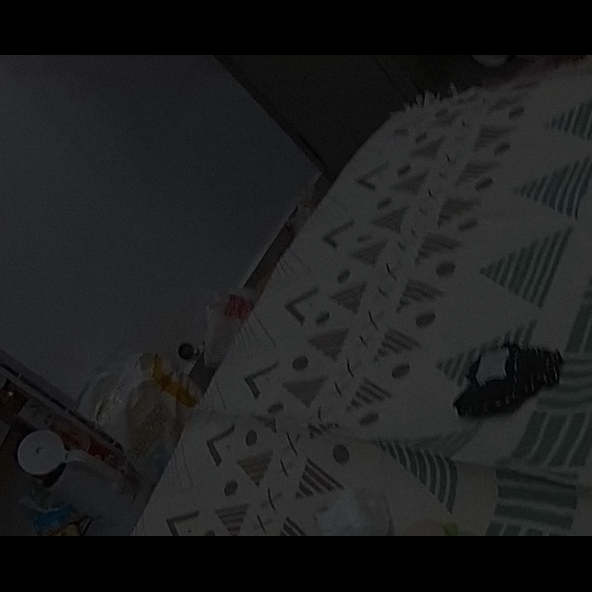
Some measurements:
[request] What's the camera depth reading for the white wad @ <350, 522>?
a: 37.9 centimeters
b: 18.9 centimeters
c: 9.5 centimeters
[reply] a: 37.9 centimeters
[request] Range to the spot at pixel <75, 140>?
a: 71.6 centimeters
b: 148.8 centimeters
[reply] b: 148.8 centimeters
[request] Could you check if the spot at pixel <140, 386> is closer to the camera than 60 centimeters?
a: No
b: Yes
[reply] a: No
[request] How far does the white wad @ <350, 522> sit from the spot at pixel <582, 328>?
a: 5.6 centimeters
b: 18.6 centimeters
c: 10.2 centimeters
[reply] b: 18.6 centimeters
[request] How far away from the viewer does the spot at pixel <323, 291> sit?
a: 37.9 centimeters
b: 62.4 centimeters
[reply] b: 62.4 centimeters
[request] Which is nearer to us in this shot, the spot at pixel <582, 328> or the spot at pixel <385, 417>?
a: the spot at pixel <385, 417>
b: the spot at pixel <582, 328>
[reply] b: the spot at pixel <582, 328>
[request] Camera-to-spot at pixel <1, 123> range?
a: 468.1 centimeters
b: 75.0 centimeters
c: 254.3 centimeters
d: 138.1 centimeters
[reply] d: 138.1 centimeters
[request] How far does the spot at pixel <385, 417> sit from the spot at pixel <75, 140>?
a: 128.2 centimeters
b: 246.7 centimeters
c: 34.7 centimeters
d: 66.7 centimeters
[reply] a: 128.2 centimeters
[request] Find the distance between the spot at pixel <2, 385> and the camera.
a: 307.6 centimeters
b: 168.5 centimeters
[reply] b: 168.5 centimeters
